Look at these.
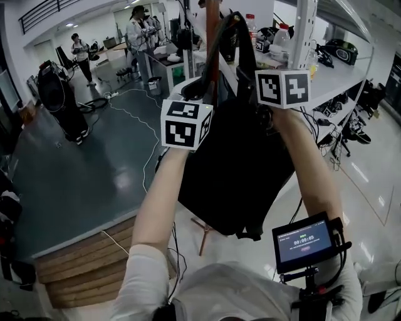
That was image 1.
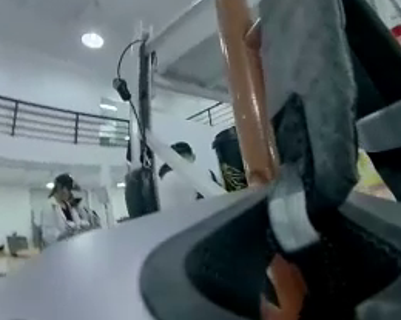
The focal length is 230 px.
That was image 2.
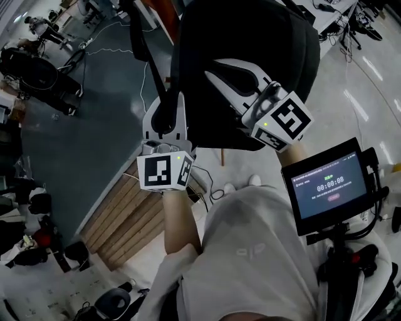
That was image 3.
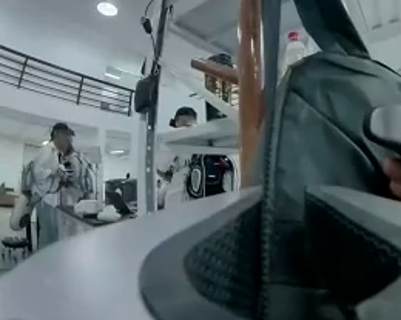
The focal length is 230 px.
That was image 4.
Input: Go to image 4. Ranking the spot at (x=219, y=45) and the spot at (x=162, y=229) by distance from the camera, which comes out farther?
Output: the spot at (x=219, y=45)
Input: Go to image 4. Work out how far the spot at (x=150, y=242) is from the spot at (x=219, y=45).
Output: 36.0in
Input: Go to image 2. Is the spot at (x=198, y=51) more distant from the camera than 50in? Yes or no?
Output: no
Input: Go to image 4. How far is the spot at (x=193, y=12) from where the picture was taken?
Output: 26.3in
